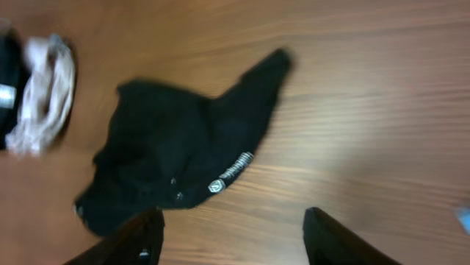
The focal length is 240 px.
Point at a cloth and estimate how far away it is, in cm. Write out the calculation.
Position in the image: (46, 104)
Opposite edges: (31, 153), (57, 35)
Span in the image = √((57 − 31)² + (153 − 35)²) = 121 px
Real span ≈ 30.2 cm
Depth = focal length × real span ÷ span in the image = 240 × 30.2 ÷ 121 = 59.9 cm
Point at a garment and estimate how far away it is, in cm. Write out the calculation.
Position in the image: (185, 136)
Opposite edges: (166, 84), (204, 201)
Span in the image = √((204 − 166)² + (201 − 84)²) = 123 px
Real span ≈ 24.4 cm
Depth = focal length × real span ÷ span in the image = 240 × 24.4 ÷ 123 = 47.6 cm
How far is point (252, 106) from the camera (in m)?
0.384
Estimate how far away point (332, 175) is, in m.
0.357
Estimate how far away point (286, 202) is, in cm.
38.4
